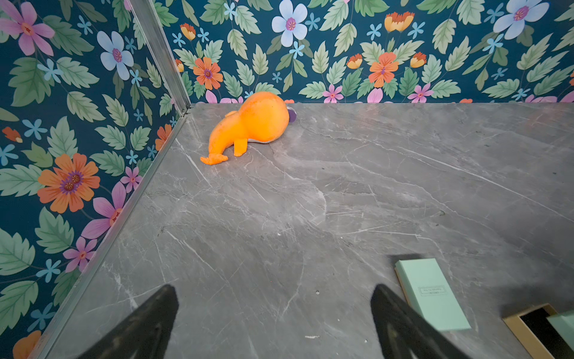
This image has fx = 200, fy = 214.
Point (444, 84): more than 200 millimeters from the lens or not? Format: JSON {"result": true}
Which would the camera see as farther away: point (375, 301) or point (200, 195)? Format: JSON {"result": "point (200, 195)"}
Tell me how far it is between point (267, 109) and point (444, 84). Report lengths in millimetres. Format: JSON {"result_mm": 479}
Say the depth of point (360, 274). Report lengths in millimetres. Format: JSON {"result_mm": 306}
